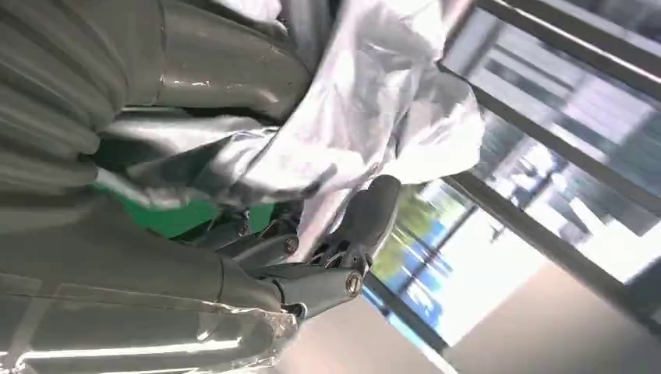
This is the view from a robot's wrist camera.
1. Please determine whether the point at (592, 97) is closer to the camera than the point at (482, 93).
Yes.
2. distance from camera to the point at (641, 61) in meters?
1.85 m.
3. Need depth of the point at (599, 93) from the camera. I need it in meters.
1.94 m.
4. Camera-to-point at (530, 91) range in meters?
2.13 m.
